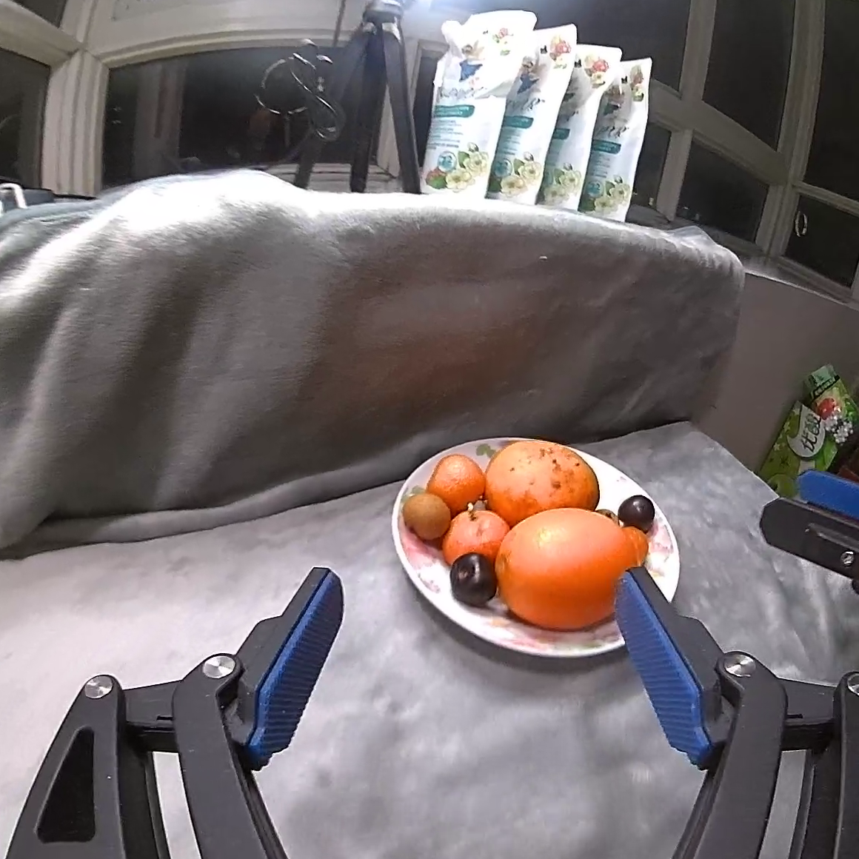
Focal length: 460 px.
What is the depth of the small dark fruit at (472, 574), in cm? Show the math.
Physical span ~ 2.8 cm
Edge pixels: (469, 553), (477, 606)
Span in the image = sqrt((477 - 469)**2 + (606 - 553)**2) = 54 px
Distance from the camera = focal length * physical span / span in the image = 460 * 2.8 / 54 = 23.9 cm
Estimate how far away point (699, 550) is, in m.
0.309
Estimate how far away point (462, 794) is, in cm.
16.1
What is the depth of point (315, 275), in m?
0.218
